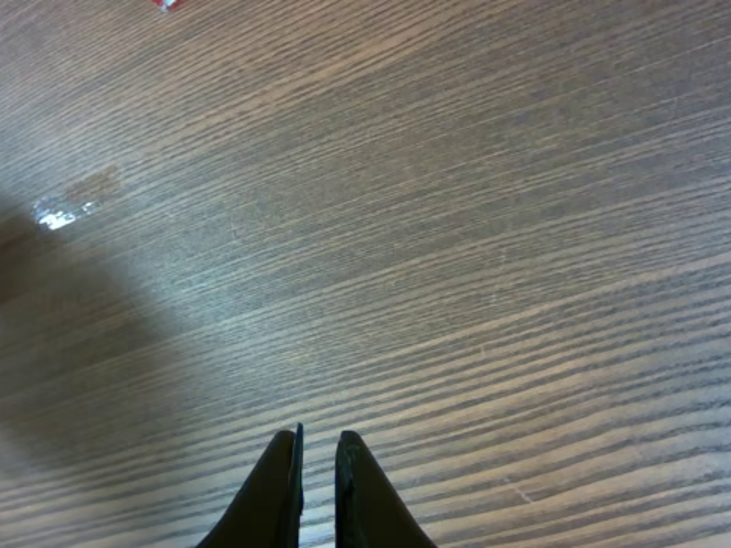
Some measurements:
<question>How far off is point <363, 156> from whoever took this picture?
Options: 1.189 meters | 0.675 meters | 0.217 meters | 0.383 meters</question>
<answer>0.217 meters</answer>
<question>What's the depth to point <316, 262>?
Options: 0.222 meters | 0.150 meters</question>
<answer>0.222 meters</answer>
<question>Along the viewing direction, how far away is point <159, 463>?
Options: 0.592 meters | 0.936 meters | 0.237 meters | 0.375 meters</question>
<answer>0.237 meters</answer>
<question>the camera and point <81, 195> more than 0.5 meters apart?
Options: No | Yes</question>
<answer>No</answer>
